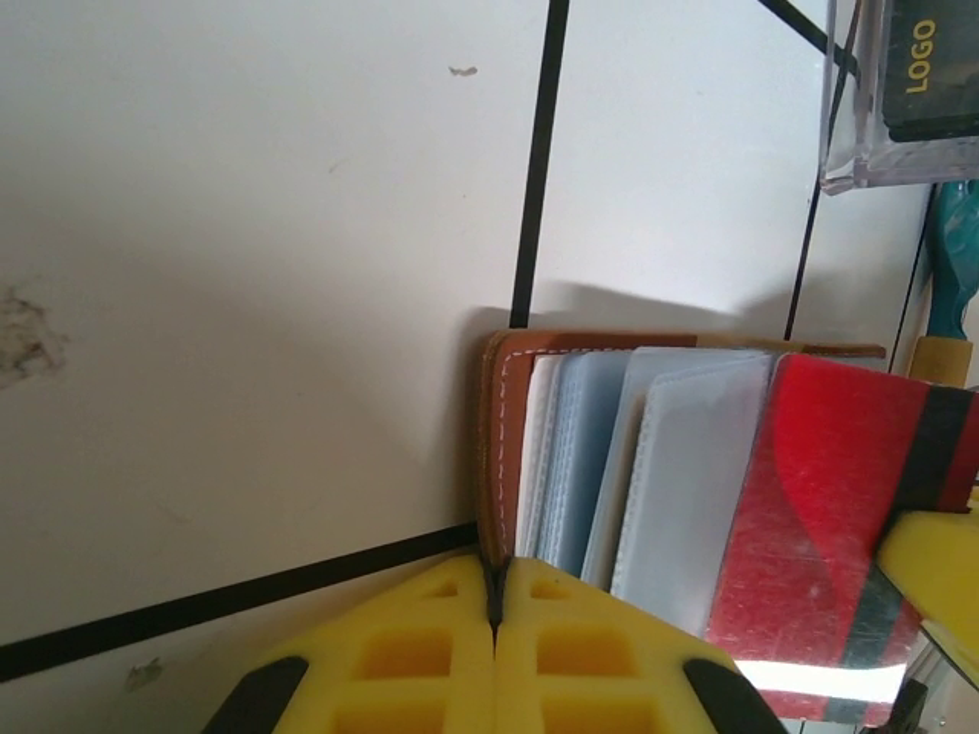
How far left/right must the TCP travel to sit in line with the dark grey VIP credit card?
[a] left 10.1 cm [b] right 10.1 cm
=> [b] right 10.1 cm
Along the tool's pointing axis, how far past the tip is the dark grey VIP credit card?
[a] 15.8 cm [b] 8.9 cm
=> [b] 8.9 cm
